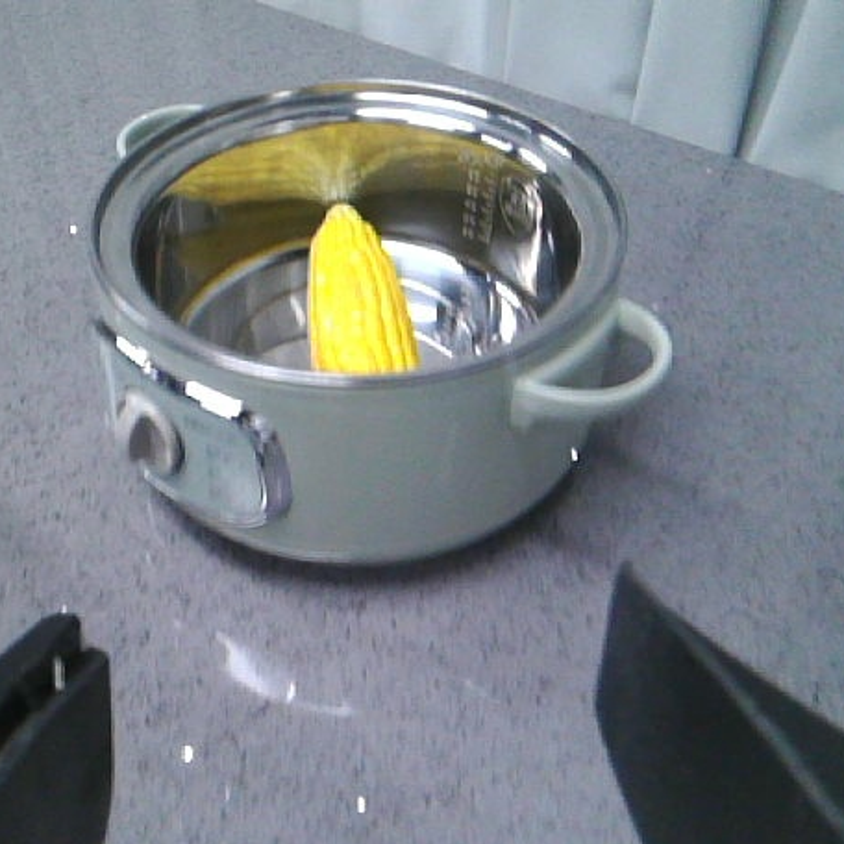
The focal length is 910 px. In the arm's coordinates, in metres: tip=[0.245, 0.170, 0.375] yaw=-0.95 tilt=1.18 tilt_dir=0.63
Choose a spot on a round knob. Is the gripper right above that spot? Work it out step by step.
Round knob: pixel (148, 435)
Where the gripper would land: below the image
Gap right in the image ≈ -0.083 m
Gap up in the image ≈ 0.208 m
Image right, in the arm's axes = (cos(yaw), sin(yaw)) = (cos(-0.95), sin(-0.95)) = (0.582, -0.813)
Image up, in the arm's axes = (-sin(yaw), cos(yaw)) = (0.813, 0.582)
Move = gap right * image right + gap up * image up = -0.083 * (0.582, -0.813) + 0.208 * (0.813, 0.582) = (0.121, 0.189) m
New position = tip + move = (0.245, 0.170) + (0.121, 0.189) = (0.366, 0.359) m
Length of the move = sqrt(0.121^2 + 0.189^2) = 0.224 m
Lined up (within 0.02 m)? 0.224 >= 0.02, so no
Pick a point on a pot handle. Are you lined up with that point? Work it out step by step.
Pot handle: pixel (541, 398)
Where the gripper would land: below the image
Gap right in the image ≈ 0.072 m
Gap up in the image ≈ 0.195 m
Image right, in the arm's axes = (cos(yaw), sin(yaw)) = (cos(-0.95), sin(-0.95)) = (0.582, -0.813)
Image up, in the arm's axes = (-sin(yaw), cos(yaw)) = (0.813, 0.582)
Move = gap right * image right + gap up * image up = 0.072 * (0.582, -0.813) + 0.195 * (0.813, 0.582) = (0.200, 0.055) m
New position = tip + move = (0.245, 0.170) + (0.200, 0.055) = (0.445, 0.225) m
Length of the move = sqrt(0.200^2 + 0.055^2) = 0.207 m
Lined up (within 0.02 m)? 0.207 >= 0.02, so no
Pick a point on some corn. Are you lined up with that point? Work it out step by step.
Corn: pixel (359, 322)
Where the gripper would land: below the image
Gap right in the image ≈ 0.006 m
Gap up in the image ≈ 0.273 m
Image right, in the arm's axes = (cos(yaw), sin(yaw)) = (cos(-0.95), sin(-0.95)) = (0.582, -0.813)
Image up, in the arm's axes = (-sin(yaw), cos(yaw)) = (0.813, 0.582)
Move = gap right * image right + gap up * image up = 0.006 * (0.582, -0.813) + 0.273 * (0.813, 0.582) = (0.225, 0.154) m
New position = tip + move = (0.245, 0.170) + (0.225, 0.154) = (0.470, 0.324) m
Length of the move = sqrt(0.225^2 + 0.154^2) = 0.273 m
Lined up (within 0.02 m)? 0.273 >= 0.02, so no
